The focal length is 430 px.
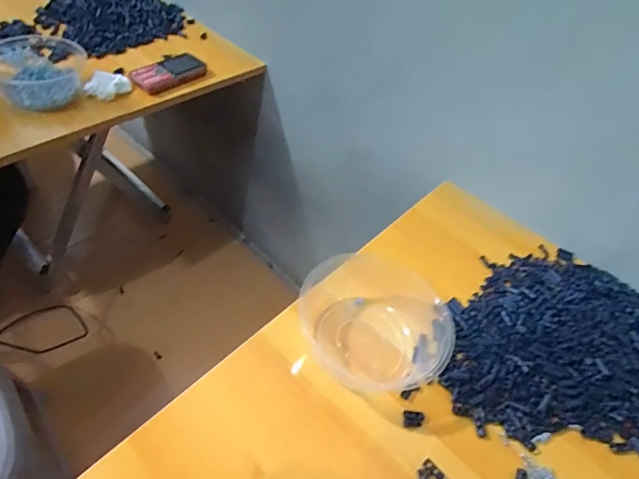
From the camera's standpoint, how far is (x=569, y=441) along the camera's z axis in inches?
16.37

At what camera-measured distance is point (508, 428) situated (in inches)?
16.20

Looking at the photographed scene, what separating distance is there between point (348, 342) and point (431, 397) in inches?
3.57

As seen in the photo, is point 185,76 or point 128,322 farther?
point 128,322

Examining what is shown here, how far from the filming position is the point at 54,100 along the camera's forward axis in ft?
1.914

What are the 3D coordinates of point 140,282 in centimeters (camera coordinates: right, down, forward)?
(-43.4, 10.2, 99.0)

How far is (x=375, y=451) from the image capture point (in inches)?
14.86

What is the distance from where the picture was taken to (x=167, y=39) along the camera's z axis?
0.785 metres

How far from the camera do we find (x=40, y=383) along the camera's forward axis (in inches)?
31.08

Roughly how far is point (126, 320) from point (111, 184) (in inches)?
14.69

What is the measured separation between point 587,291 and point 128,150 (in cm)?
118.5

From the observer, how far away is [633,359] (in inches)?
18.53

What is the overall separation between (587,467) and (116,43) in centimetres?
88.1

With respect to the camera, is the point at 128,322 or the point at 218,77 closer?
the point at 218,77

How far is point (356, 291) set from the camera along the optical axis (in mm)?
478

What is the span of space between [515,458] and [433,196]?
345 mm

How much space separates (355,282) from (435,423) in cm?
16.0

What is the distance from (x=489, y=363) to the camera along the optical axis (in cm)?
44.2

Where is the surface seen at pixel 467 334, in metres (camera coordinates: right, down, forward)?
(0.152, 0.100, 0.467)

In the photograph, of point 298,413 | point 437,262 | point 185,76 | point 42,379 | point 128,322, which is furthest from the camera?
point 128,322

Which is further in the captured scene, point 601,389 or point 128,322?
point 128,322

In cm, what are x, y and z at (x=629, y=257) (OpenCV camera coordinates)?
(38.7, 2.3, 58.8)

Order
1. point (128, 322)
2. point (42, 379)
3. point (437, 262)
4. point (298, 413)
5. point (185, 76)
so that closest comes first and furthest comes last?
point (298, 413)
point (437, 262)
point (185, 76)
point (42, 379)
point (128, 322)
